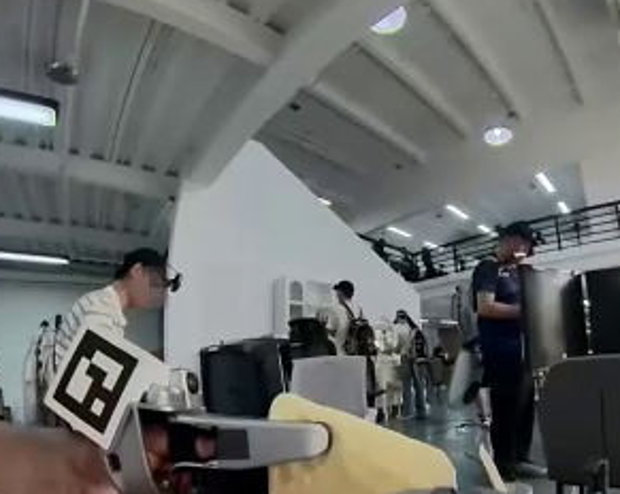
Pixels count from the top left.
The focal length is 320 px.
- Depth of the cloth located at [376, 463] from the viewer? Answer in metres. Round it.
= 0.19
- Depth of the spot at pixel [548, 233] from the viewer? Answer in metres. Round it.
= 5.10
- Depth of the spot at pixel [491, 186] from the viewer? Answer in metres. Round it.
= 5.80
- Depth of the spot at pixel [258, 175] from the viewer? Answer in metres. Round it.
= 4.12
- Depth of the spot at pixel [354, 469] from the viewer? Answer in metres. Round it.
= 0.19
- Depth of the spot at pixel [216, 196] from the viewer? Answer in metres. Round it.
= 3.54
